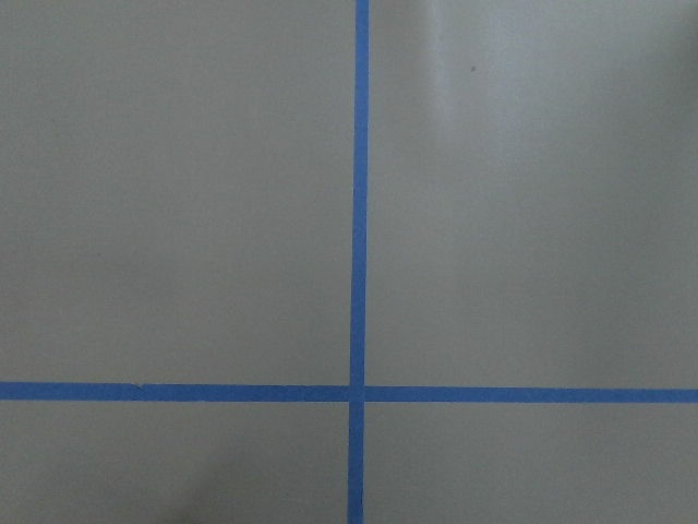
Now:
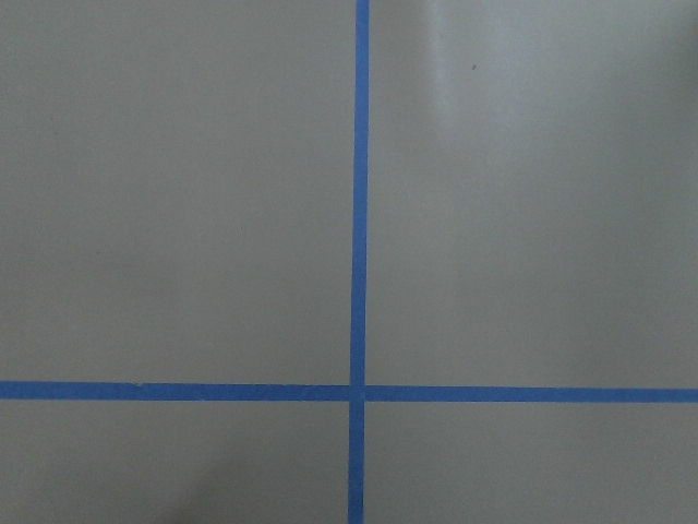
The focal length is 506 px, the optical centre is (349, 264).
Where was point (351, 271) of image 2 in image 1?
[351, 272]
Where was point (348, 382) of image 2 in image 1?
[347, 383]
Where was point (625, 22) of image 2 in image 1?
[624, 23]
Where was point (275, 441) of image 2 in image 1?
[275, 442]
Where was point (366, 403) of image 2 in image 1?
[366, 403]
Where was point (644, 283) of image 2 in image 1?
[642, 284]
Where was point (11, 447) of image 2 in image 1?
[12, 447]
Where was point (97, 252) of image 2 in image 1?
[98, 254]
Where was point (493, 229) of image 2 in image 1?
[492, 230]
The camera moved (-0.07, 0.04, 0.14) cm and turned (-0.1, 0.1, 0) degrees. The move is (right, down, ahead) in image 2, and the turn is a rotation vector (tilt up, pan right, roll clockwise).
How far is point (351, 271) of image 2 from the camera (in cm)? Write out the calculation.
In image 1: (351, 272)
Lens distortion: small
With the camera's turn undone = (351, 272) rotated by (0.1, -0.1, 0) degrees = (350, 271)
Disparity in x = 350 - 351 = -1 px, too small to triangulate
Depth by eye ~ 34.4 cm
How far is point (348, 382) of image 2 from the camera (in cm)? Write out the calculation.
In image 1: (347, 383)
Lens distortion: small
With the camera's turn undone = (347, 383) rotated by (0.1, -0.1, 0) degrees = (346, 382)
Disparity in x = 346 - 348 = -2 px, too small to triangulate
Depth by eye ~ 32.9 cm
